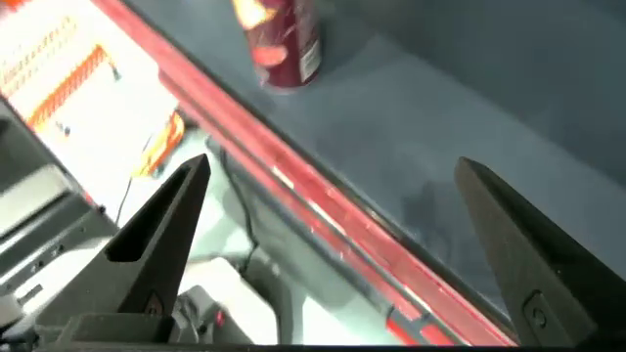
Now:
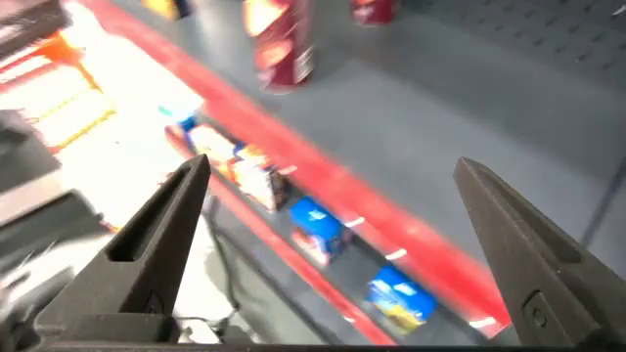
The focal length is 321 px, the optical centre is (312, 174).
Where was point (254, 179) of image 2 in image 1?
hidden
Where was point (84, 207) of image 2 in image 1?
[87, 205]
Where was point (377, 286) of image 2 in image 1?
hidden
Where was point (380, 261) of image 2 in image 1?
hidden
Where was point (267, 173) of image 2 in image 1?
hidden
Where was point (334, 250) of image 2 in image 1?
hidden
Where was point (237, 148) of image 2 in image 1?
hidden
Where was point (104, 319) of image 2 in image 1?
on the gripper
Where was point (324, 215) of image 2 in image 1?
hidden
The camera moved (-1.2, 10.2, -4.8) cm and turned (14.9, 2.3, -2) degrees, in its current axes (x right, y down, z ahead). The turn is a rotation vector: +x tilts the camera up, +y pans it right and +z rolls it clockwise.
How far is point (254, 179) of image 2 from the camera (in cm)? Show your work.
Same point in image 1: hidden, so can't triangulate
Depth by eye ~ 62.0 cm
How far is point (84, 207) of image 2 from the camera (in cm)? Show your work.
Same point in image 1: (87, 205)
Lens distortion: small
Without the rotation = (87, 205) rotated by (-14.9, -2.3, 2) degrees = (50, 287)
Shift in y = 287 - 207 = 80 px
Pixels from centre = 287 - 174 = 113 px
Depth = (focal length * move down - pixels from centre * move ahead) / shift = (321 * 10.2 - 113 * (-4.8)) / 80 = (3274.2 - (-542.4)) / 80 = 3816.6 / 80 = 47.7 cm
